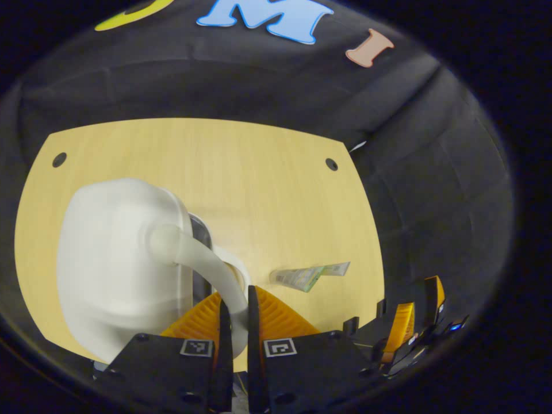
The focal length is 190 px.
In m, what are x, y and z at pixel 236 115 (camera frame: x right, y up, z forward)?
(-0.156, 0.459, 0.703)

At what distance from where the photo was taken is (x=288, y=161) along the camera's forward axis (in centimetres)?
64.0

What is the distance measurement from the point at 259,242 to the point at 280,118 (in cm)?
62.7

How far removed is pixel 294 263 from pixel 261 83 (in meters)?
0.726

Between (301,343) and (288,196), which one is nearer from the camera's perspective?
(301,343)

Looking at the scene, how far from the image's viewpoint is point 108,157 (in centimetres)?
37.1

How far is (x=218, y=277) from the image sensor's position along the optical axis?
0.092 metres

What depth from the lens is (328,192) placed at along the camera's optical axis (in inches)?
25.92

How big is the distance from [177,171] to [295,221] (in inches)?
15.16

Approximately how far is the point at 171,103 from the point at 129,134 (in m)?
0.260

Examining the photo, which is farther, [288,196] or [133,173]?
[288,196]

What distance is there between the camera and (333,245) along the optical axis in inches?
22.87

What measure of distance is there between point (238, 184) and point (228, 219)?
12.6 cm

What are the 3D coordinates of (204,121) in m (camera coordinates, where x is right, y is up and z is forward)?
(-0.245, 0.358, 0.567)

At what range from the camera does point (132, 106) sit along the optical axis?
1.617ft

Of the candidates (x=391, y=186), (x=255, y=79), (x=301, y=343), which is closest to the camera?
(x=301, y=343)

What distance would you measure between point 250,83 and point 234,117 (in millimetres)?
203

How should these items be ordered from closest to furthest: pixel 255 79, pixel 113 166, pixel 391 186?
pixel 113 166
pixel 255 79
pixel 391 186

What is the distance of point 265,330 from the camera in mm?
70

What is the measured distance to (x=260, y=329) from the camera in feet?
0.230

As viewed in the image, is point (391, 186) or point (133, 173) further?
point (391, 186)

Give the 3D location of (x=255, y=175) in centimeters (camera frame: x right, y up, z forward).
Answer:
(-6.3, 11.3, 56.3)

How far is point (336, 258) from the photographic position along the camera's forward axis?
0.563 metres
